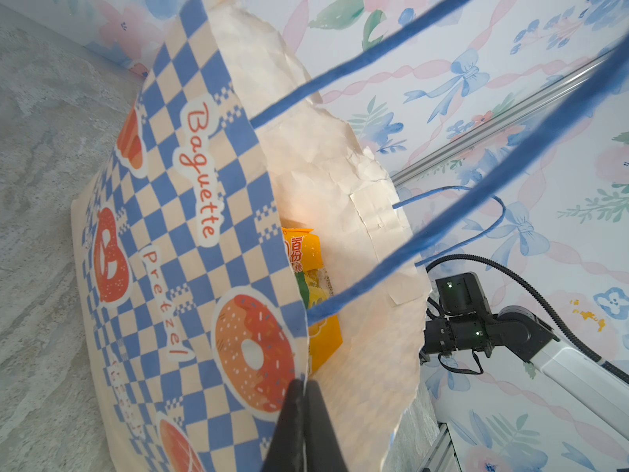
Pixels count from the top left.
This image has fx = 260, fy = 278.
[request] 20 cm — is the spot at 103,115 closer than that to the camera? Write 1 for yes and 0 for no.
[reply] 0
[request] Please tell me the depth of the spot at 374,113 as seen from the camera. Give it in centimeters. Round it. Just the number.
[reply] 67
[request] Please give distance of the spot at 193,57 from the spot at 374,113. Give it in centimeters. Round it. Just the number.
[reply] 64
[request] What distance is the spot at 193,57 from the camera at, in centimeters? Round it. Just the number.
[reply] 10
